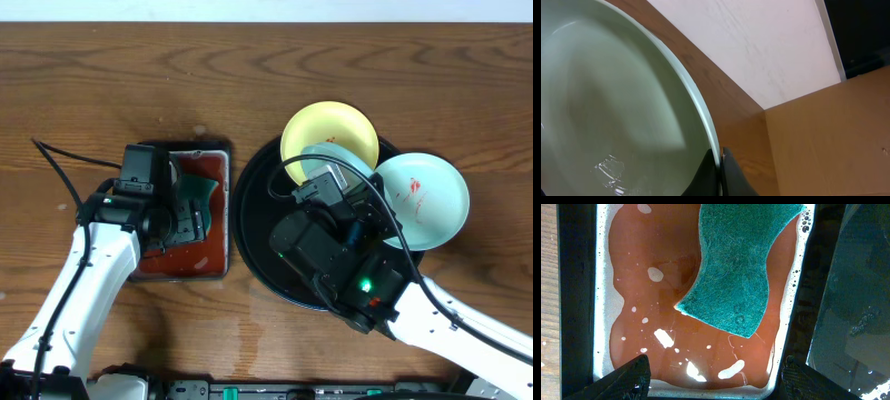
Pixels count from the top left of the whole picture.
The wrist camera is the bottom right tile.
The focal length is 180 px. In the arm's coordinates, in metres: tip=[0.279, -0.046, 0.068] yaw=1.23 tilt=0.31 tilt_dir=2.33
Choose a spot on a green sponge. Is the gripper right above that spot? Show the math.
Green sponge: at (745, 264)
Spot straight below the gripper: (704, 325)
Gap right in the image ≈ 0.027 m
Gap up in the image ≈ 0.055 m
Image right, in the arm's axes = (cos(yaw), sin(yaw)) = (cos(1.23), sin(1.23)) = (0.334, 0.942)
Image up, in the arm's axes = (-sin(yaw), cos(yaw)) = (-0.942, 0.334)
Move = gap right × image right + gap up × image up = 0.027 × (0.334, 0.942) + 0.055 × (-0.942, 0.334) = (-0.043, 0.044) m
New position = tip + move = (0.279, -0.046) + (-0.043, 0.044) = (0.236, -0.002) m
Length of the move = √((-0.043)² + 0.044²) = 0.062 m
Lined up (within 0.02 m)? 0.062 ≥ 0.02, so no
